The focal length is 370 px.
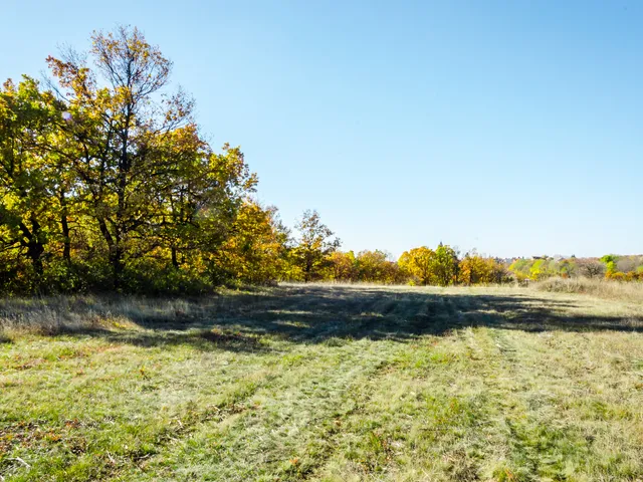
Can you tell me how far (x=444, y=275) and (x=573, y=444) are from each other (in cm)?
7690

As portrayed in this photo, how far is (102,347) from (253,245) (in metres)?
16.6

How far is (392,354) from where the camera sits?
875cm

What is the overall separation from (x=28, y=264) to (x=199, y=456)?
1798 centimetres

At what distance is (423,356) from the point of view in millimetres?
8570

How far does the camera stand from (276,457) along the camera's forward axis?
4.30 meters

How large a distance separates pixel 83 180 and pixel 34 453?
56.9 feet

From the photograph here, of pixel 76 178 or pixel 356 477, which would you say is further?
pixel 76 178

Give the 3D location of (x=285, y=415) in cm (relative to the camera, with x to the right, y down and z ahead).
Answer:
(-53, 257, 539)

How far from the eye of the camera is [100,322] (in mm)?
11805

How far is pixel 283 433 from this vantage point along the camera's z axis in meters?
4.86

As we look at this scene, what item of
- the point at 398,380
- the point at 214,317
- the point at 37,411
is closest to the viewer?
the point at 37,411

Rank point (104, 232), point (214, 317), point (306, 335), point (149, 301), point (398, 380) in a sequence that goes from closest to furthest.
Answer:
point (398, 380), point (306, 335), point (214, 317), point (149, 301), point (104, 232)

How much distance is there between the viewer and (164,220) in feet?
67.2

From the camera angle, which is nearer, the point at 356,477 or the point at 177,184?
the point at 356,477

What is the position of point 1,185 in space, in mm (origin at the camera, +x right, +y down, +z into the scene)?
(-14219, -2478, 16234)

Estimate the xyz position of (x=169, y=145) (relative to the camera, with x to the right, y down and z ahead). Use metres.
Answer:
(-8.40, -5.29, 20.16)

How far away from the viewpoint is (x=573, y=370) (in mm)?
7312

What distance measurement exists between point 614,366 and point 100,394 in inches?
381

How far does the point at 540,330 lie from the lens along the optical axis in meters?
11.6

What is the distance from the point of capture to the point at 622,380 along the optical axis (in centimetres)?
658

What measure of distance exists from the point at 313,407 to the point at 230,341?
4873mm
